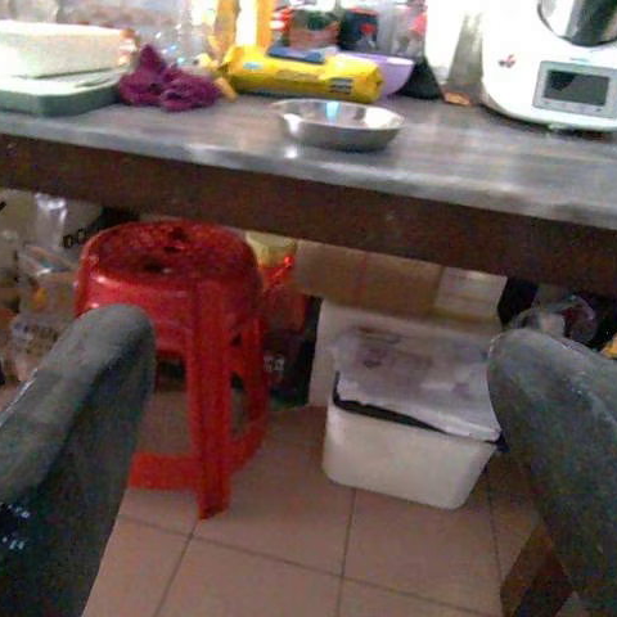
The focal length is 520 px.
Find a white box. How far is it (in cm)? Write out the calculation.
Location: (414, 463)
Edges: (325, 439), (476, 479)
Size in pixels = √((476 - 325)² + (479 - 439)²) = 156 px
Physical size ≈ 29.6 cm
Distance = focal length × physical size / size in pixels = 520 × 29.6 / 156 = 98.7 cm
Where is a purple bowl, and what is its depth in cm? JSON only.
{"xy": [396, 70], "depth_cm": 91.2}
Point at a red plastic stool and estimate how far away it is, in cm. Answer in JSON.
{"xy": [190, 273], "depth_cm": 83.2}
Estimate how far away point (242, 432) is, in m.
1.01
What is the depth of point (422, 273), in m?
1.07
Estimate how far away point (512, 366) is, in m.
0.09
